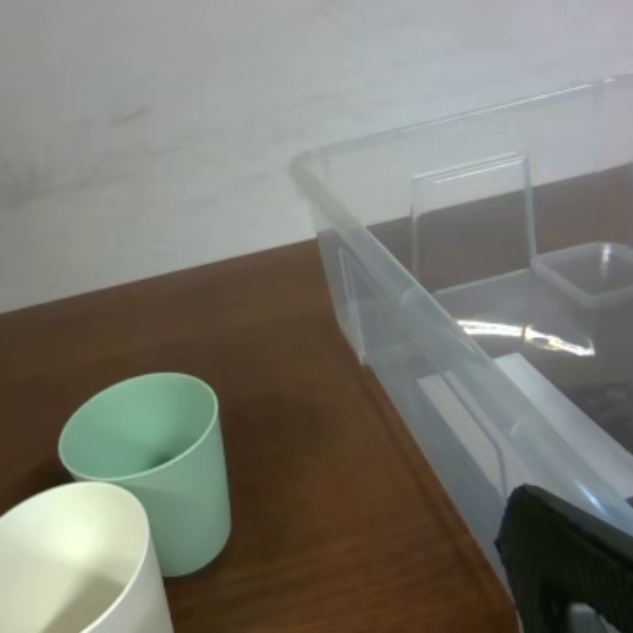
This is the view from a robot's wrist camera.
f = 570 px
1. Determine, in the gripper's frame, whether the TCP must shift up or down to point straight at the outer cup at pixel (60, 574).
It's down in the gripper's frame.
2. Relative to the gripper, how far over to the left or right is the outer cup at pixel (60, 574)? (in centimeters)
7.7 centimeters left.
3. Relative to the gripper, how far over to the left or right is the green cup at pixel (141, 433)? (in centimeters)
5.2 centimeters left.
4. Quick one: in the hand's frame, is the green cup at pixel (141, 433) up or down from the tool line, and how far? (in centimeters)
You'd move 12.6 centimeters down.
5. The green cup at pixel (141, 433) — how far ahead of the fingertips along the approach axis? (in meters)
0.188 meters forward.
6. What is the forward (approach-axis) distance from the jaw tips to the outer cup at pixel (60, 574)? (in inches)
Around 4.2 inches to go.
